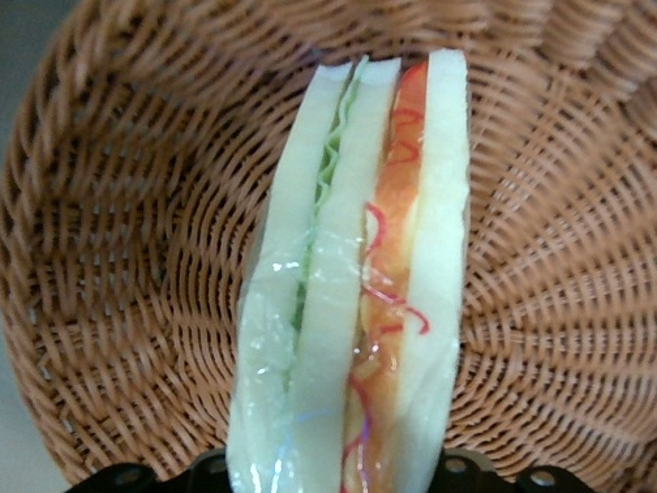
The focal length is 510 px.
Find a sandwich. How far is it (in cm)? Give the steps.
Position in the image: (351, 296)
Endpoints: (239, 301), (459, 318)
Apparent size = √((459 - 239)² + (318 - 301)²) = 221 px
Physical size ≈ 5.0 cm
Depth = focal length × physical size / apparent size = 510 × 5.0 / 221 = 11.5 cm
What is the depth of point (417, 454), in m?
0.106
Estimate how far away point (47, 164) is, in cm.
16.1
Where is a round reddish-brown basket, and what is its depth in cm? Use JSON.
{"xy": [631, 359], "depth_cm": 19.2}
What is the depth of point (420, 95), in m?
0.141
